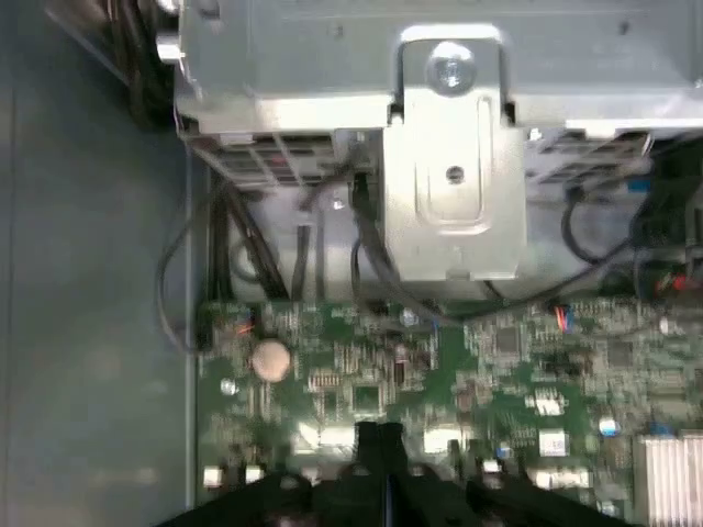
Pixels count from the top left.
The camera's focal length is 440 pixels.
point (328, 497) depth (from camera) - 9.7cm
more distant of the grey drive cage at (450, 165) / point (689, 299) - point (689, 299)
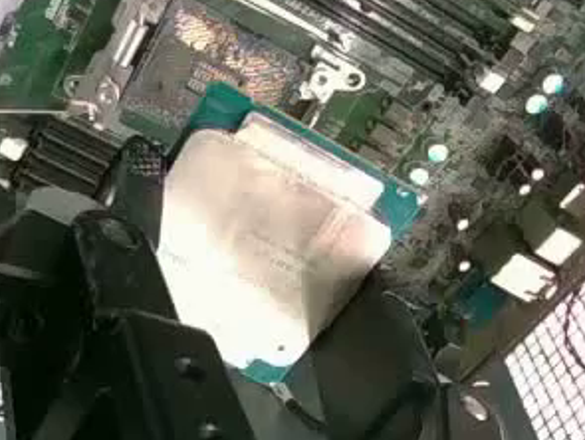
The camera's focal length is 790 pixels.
point (203, 30) depth (from camera) - 29.9cm
more distant of the cpu at (270, 254) / point (574, 377) - point (574, 377)
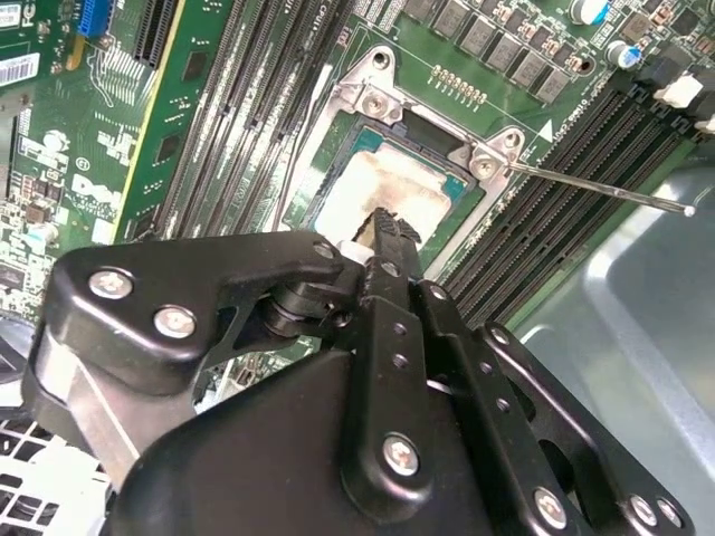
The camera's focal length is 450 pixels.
the cpu at (385, 184) depth (from camera) - 16.5cm
more distant of point (19, 236) / point (316, 466) - point (19, 236)
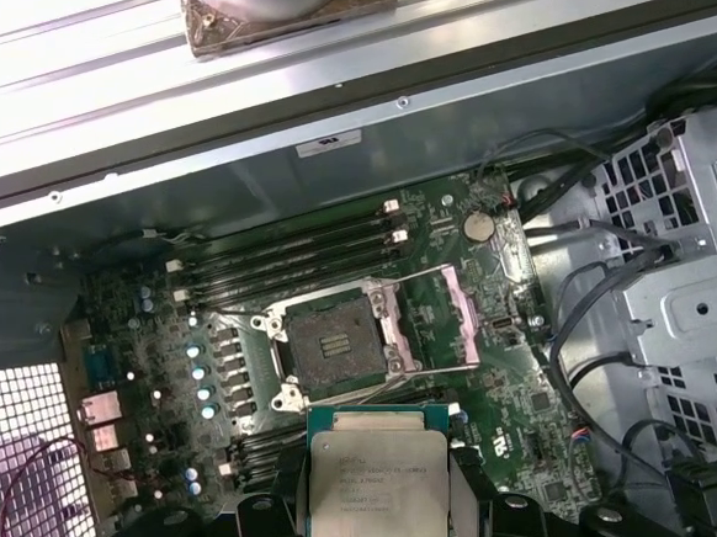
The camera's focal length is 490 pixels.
the socket at (328, 341) depth (from camera) - 32.3cm
more distant of point (97, 68) / point (100, 186) - point (97, 68)
